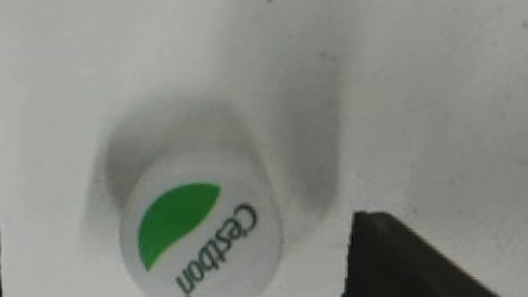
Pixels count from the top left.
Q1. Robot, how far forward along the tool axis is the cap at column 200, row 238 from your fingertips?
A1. The cap at column 200, row 238 is 6 millimeters ahead.

